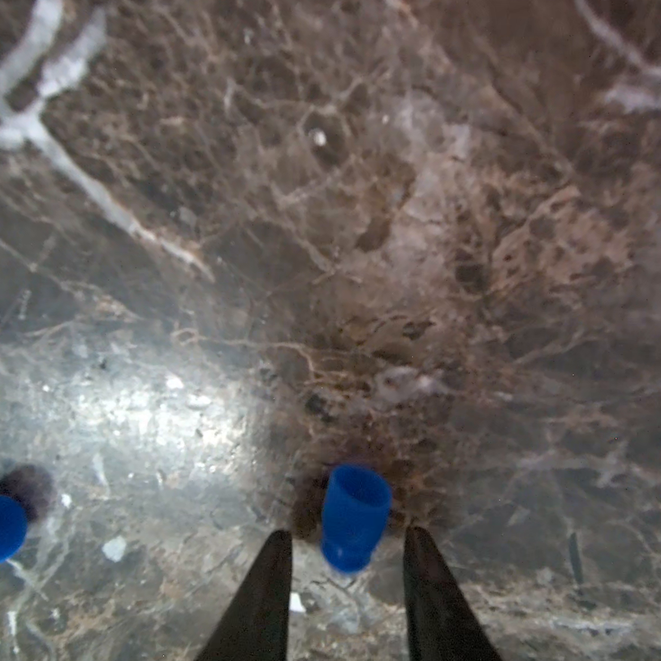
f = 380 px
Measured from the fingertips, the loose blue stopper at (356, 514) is 1.7 cm away.
